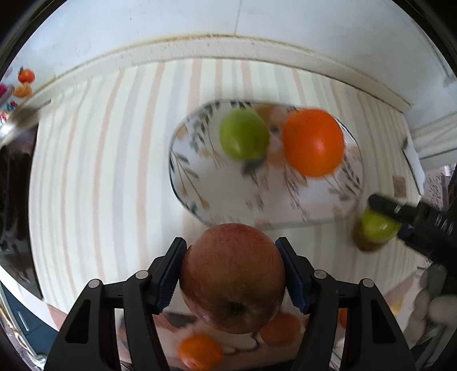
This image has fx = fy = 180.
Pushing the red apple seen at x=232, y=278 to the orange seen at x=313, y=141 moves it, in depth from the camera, farther
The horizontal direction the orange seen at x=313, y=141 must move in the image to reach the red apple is left.
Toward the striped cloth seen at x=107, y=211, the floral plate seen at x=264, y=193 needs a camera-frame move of 21.8 cm to the left, 2.6 cm down and 1.2 cm back.
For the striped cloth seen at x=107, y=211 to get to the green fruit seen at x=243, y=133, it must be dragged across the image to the right.
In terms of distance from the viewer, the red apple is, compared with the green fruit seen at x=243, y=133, closer.
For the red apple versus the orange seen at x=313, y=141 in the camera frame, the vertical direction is down.
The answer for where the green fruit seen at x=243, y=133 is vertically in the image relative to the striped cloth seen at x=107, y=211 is up.
